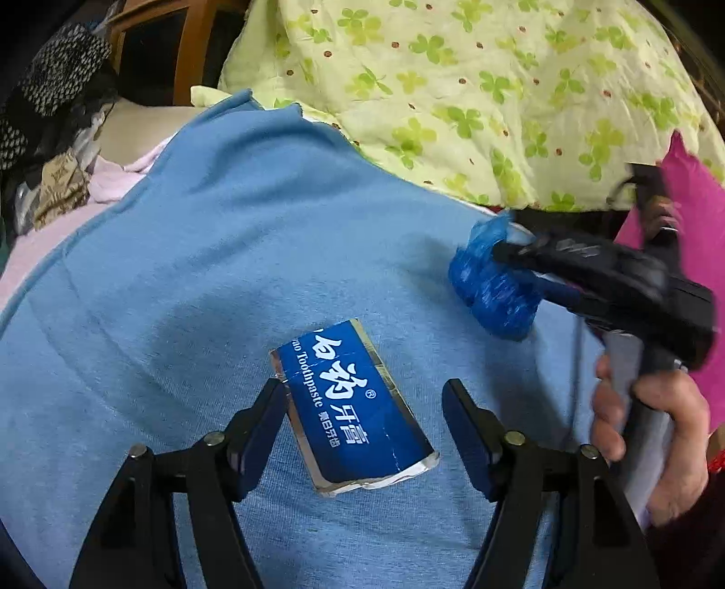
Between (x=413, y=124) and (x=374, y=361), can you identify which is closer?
(x=374, y=361)

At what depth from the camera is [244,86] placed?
1.729 ft

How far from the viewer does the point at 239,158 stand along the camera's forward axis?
30.6 centimetres

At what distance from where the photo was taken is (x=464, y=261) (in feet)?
0.798

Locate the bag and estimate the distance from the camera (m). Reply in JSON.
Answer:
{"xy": [490, 290], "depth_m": 0.210}

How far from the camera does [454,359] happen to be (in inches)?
7.98

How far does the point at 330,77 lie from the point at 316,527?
69.6cm

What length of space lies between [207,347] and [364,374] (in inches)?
4.06

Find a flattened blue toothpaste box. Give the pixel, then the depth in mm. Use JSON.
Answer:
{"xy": [358, 408], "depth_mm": 121}

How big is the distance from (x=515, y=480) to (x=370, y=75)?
2.353ft

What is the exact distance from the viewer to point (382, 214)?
1.117 feet

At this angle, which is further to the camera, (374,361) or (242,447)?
(374,361)

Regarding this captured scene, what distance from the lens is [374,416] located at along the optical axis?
0.119 metres

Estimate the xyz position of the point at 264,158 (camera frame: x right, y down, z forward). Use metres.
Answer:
(-0.132, -0.206, 0.320)

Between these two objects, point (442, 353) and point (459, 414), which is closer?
point (459, 414)

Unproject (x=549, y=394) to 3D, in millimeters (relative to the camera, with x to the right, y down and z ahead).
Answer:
(167, 74, 198)

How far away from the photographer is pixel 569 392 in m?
0.204

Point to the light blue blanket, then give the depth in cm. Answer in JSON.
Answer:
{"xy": [181, 272], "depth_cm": 19.0}

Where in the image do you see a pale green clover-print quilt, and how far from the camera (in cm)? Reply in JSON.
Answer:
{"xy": [499, 91], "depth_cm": 49.2}

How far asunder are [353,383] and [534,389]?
0.555 ft

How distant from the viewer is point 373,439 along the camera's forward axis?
0.365 feet
